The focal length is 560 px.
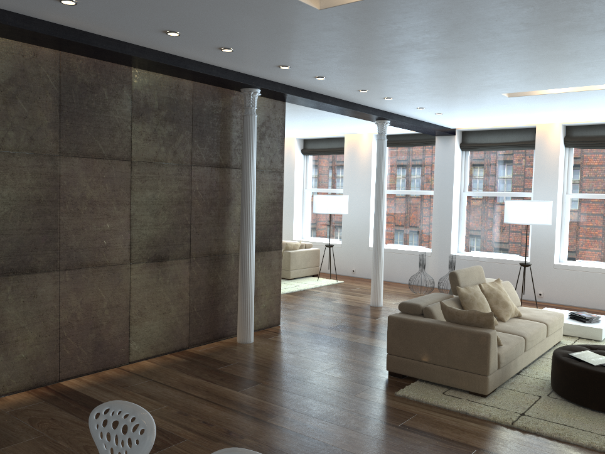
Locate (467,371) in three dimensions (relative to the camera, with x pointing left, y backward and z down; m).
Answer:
(-1.45, -4.87, 1.26)

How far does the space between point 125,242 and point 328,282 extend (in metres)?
5.92

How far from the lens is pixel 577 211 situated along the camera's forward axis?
937cm

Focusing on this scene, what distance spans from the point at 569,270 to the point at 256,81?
20.5ft

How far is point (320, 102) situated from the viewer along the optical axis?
706 centimetres

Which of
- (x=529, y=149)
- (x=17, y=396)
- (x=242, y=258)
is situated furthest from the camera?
(x=529, y=149)

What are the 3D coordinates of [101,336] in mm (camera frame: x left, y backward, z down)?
(1897, -5266, 1030)

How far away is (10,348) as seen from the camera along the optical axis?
461cm

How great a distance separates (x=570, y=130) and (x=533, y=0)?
6587 millimetres

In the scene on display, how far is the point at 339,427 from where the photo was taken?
13.6 ft

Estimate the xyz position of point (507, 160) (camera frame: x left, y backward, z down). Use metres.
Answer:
(-3.73, -10.11, -1.21)

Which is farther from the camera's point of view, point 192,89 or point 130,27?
point 192,89

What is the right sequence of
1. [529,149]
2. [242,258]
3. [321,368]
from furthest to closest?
[529,149]
[242,258]
[321,368]

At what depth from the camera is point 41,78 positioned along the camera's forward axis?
4.68m

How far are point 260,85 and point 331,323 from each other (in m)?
3.29

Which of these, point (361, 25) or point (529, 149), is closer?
point (361, 25)

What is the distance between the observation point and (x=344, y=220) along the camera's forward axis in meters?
11.9

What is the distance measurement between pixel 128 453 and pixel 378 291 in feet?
22.2

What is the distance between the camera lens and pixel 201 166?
20.1ft

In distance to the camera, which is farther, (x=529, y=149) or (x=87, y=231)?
(x=529, y=149)

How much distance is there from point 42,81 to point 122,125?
81cm

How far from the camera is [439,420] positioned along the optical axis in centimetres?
433

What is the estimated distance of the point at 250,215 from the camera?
20.8ft
